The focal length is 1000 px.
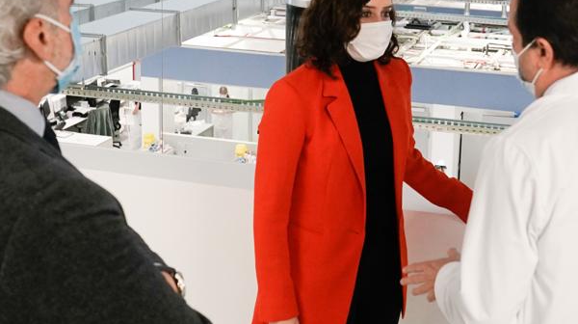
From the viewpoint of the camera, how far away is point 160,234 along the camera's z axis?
8.58 feet

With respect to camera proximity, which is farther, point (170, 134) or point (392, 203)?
point (170, 134)

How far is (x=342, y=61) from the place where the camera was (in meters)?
1.93

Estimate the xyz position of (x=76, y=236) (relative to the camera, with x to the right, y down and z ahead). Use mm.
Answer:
(-230, 81, 1111)

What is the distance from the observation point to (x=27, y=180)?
1.11m

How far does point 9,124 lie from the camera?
1.15 m

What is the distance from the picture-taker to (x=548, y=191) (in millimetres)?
1445

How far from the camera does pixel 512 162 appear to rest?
1453 mm

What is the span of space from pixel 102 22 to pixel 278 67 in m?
1.45

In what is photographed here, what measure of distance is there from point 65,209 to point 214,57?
6432 millimetres

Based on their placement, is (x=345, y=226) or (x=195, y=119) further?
(x=195, y=119)

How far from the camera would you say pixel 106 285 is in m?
1.12

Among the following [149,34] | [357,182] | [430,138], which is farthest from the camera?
[149,34]

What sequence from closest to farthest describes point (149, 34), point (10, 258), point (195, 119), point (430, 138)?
point (10, 258), point (430, 138), point (149, 34), point (195, 119)

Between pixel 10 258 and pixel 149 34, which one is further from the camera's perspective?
pixel 149 34

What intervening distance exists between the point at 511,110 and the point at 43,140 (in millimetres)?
5837

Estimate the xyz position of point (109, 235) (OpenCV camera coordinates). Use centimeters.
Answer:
(-20, 8, 113)

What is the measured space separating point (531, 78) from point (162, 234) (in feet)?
4.36

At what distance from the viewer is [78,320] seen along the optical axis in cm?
113

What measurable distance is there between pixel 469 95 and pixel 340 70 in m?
4.98

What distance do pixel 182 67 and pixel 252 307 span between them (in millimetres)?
5133

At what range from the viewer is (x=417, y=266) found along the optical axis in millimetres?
1792

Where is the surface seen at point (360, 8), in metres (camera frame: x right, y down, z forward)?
(0.14, -0.29, 1.89)
